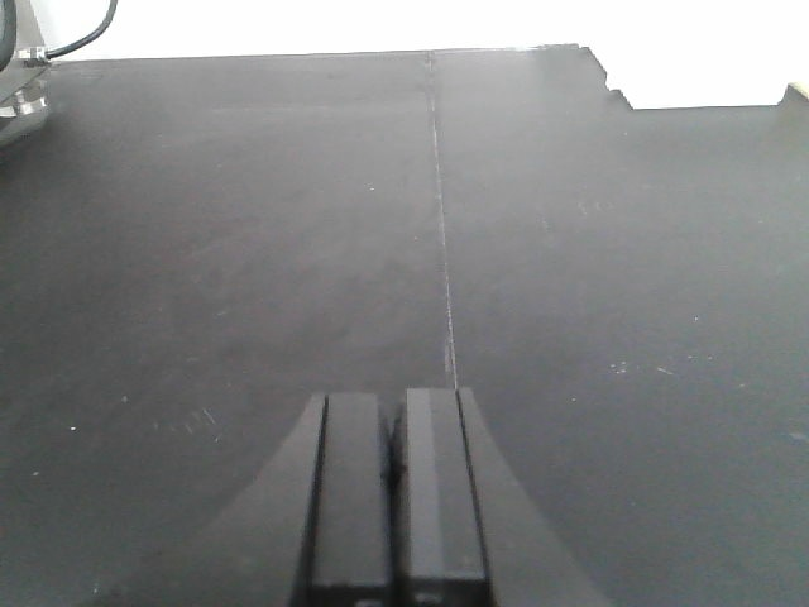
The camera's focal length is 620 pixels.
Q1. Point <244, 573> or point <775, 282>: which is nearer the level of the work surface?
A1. point <775, 282>

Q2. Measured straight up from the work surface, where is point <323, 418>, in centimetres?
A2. 14.8 centimeters

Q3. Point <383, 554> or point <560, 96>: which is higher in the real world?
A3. point <383, 554>

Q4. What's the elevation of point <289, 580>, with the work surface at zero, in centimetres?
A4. 16.1 centimeters

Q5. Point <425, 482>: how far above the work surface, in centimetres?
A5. 15.1 centimeters

